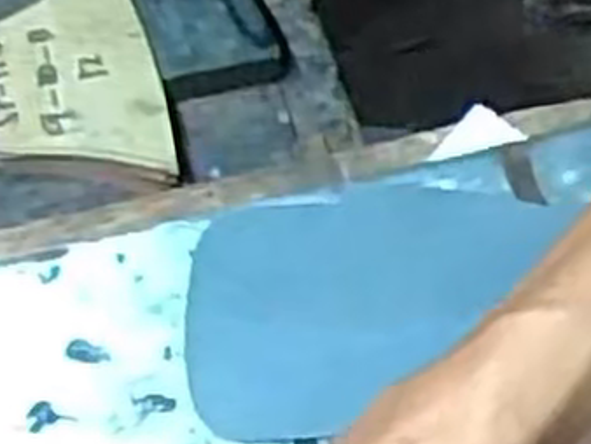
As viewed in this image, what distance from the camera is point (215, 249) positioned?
477 millimetres

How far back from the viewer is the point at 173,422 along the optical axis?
1.455 ft

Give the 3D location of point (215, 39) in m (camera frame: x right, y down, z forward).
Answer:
(-0.034, -0.078, 0.565)

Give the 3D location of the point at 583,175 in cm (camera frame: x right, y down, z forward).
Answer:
(10.6, -1.7, 47.6)

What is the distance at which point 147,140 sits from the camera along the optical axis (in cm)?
53.3

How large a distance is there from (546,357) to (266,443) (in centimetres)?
15.6

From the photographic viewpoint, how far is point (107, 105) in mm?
544

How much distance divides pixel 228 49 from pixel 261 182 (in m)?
0.09

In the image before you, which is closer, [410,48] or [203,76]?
[203,76]

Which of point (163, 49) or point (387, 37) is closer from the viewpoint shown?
point (163, 49)

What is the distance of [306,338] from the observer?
45.4 cm

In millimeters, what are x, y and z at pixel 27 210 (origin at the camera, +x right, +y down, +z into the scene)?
(-108, -4, 532)

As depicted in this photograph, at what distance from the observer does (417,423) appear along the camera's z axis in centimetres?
30.9

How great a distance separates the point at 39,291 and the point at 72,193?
6.8 cm

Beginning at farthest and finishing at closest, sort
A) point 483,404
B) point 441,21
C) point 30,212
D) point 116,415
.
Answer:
point 441,21 > point 30,212 > point 116,415 > point 483,404

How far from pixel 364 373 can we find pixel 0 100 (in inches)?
8.07

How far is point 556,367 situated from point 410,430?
0.125 feet

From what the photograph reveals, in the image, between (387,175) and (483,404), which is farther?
(387,175)

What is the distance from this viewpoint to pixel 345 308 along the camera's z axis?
1.500ft

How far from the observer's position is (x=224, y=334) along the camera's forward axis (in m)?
0.46

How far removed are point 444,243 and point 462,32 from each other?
1392 millimetres

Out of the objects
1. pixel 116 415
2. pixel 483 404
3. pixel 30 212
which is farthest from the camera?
pixel 30 212

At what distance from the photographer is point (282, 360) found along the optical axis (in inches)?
17.72
